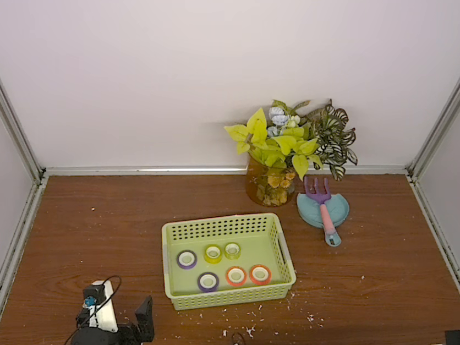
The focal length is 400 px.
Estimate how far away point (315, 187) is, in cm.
118.5
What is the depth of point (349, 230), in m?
1.094
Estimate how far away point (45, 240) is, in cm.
109.8
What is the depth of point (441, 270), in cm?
103.0
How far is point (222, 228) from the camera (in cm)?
103.9
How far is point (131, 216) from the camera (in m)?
1.132
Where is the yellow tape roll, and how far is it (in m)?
(213, 253), 1.033 m
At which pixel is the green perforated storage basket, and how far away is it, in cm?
(207, 263), 102.0 cm
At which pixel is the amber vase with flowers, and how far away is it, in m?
(279, 143), 0.935 m
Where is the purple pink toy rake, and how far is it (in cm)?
(323, 195), 116.6 cm
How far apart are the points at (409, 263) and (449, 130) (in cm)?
39.5
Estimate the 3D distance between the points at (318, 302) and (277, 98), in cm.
54.2
